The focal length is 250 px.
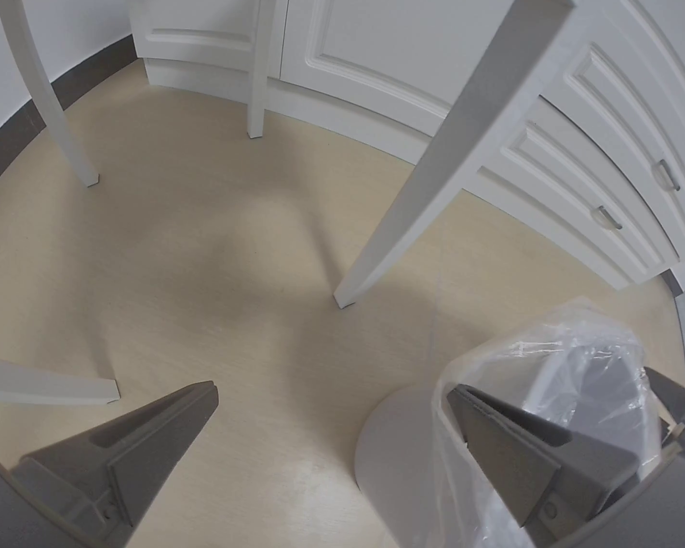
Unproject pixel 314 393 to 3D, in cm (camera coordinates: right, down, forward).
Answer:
(-3.3, 14.7, 28.8)

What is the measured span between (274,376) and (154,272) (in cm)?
21.6

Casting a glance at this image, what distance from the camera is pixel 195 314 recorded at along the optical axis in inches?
11.22

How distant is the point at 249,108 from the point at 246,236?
0.808ft

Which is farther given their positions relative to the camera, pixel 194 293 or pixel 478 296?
pixel 478 296

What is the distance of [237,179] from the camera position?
1.269ft

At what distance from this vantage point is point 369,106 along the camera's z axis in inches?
16.58

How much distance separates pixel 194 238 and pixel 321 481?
1.190ft

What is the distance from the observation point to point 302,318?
12.71 inches

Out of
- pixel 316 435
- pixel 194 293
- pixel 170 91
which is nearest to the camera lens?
pixel 316 435

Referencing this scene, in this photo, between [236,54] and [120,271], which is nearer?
[120,271]

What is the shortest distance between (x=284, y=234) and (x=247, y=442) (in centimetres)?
28.4

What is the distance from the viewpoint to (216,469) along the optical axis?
0.717 ft

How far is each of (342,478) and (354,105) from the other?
60.7cm

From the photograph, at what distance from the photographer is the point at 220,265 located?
12.62 inches

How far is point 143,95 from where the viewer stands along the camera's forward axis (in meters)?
0.420

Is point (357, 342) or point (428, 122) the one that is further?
point (428, 122)

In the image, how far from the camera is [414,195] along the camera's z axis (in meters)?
0.155

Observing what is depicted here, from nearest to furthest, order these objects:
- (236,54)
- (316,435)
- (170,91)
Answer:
(316,435)
(236,54)
(170,91)

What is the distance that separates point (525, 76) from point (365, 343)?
0.316 m

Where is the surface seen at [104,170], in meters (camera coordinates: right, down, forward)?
(-0.438, -0.190, 0.321)

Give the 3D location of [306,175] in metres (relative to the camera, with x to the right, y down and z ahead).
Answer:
(-0.064, -0.179, 0.429)

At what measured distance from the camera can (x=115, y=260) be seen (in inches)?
10.87
